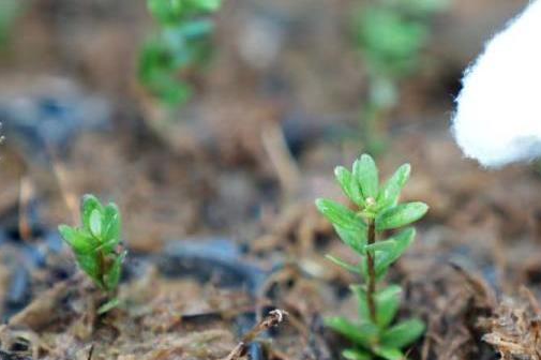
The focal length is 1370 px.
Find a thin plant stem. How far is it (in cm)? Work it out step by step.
Pixel: (371, 272)
Opposite edges: (371, 219), (371, 320)
Size in the image = 320 - 219 = 101 px
Actual size ≈ 1.4 cm
Distance from the camera = focal length * actual size / size in the image = 1370 * 1.4 / 101 = 19.0 cm
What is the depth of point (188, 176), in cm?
23.7
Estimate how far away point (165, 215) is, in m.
0.23
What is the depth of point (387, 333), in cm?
18.6
